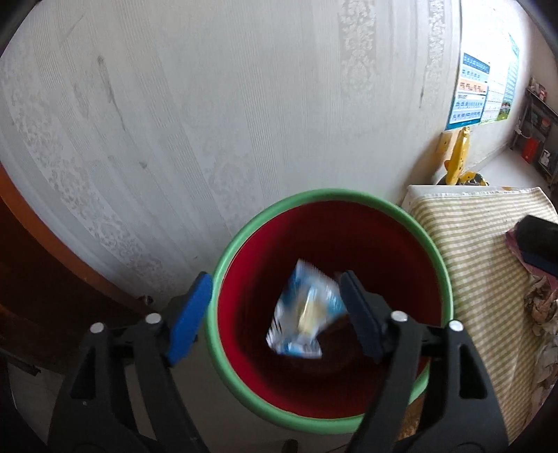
The distance separating the blurred blue-and-white snack wrapper near column 303, row 313 and the pale patterned wall near column 209, row 104 is roughly 278 millimeters.
The straight-line distance between pixel column 416, row 170 and pixel column 172, row 342 is 733 millimeters.
From the lens, the blurred blue-and-white snack wrapper near column 303, row 313 is about 182 millimeters away.
In this image, the depth of the pale patterned wall near column 209, row 104 is roughly 252 millimeters.
